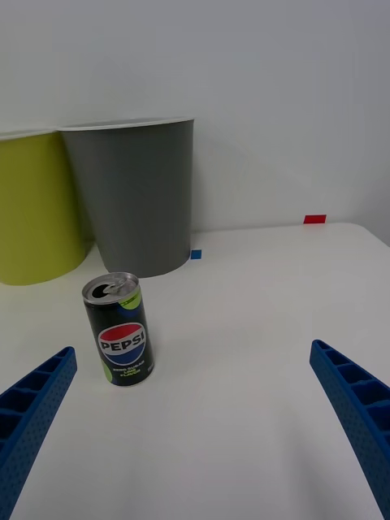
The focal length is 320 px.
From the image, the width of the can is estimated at 4.8 cm.
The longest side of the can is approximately 11.1 cm.
